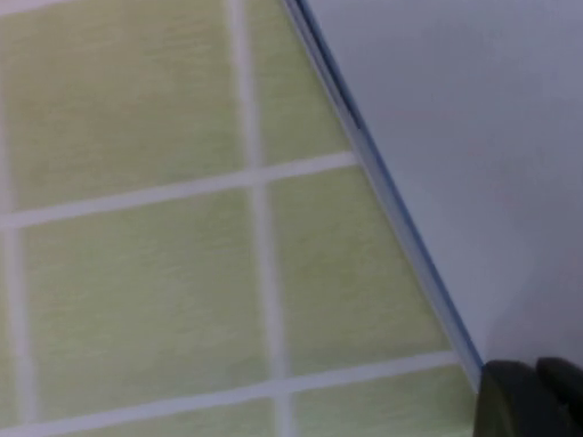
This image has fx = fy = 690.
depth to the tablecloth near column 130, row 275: 0.155 m.
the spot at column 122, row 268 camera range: 0.155 m.
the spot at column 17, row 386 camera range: 0.155 m.
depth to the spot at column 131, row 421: 0.154 m.
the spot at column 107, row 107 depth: 0.156 m.
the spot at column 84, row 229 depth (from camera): 0.156 m.
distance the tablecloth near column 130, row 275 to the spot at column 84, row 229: 0.015 m.
